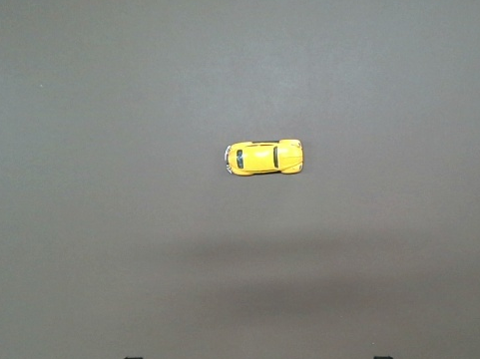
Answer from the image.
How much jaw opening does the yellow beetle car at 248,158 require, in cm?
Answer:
About 4.4 cm across.
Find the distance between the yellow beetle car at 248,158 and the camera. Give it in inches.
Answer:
21.0 in, roughly.
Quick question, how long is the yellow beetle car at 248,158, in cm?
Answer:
11.0 cm.
